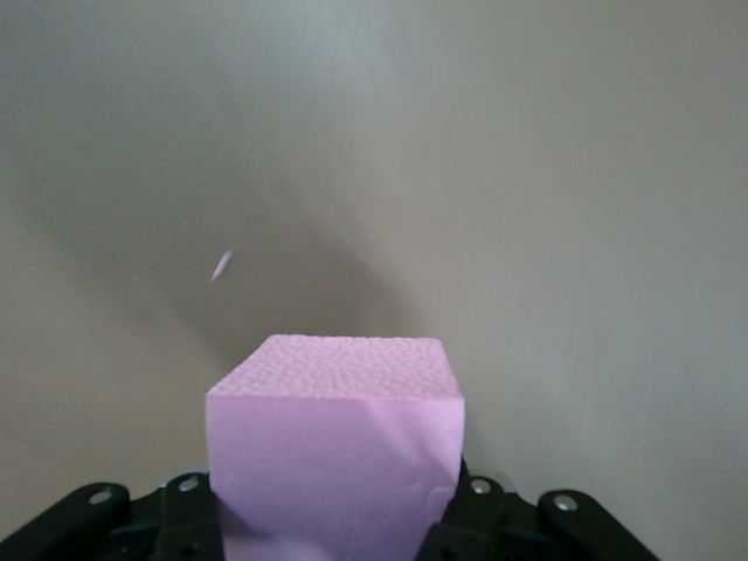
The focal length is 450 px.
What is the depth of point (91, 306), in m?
0.222
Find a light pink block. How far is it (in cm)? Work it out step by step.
Position in the image: (336, 431)
Endpoints: (208, 448), (461, 448)
Size in the image = 461 − 208 = 253 px
Physical size ≈ 5.8 cm
Depth = focal length × physical size ÷ size in the image = 450 × 5.8 ÷ 253 = 10.3 cm
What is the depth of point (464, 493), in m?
0.110
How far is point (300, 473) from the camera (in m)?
0.103
